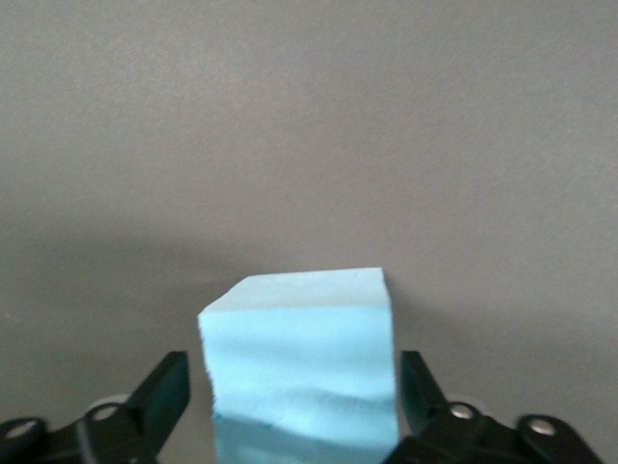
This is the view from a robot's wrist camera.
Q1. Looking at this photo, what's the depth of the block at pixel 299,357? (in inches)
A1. 4.7 inches

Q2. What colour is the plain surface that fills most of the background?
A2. The background surface is grey.

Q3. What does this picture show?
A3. A light blue block sits between two black gripper fingers in front of a plain grey surface.

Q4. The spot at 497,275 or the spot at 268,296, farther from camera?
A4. the spot at 497,275

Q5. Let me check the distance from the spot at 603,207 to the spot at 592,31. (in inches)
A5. 2.9 inches

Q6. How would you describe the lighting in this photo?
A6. Fairly dim, with soft shadows

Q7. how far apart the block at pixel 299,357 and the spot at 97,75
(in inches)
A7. 6.1 inches

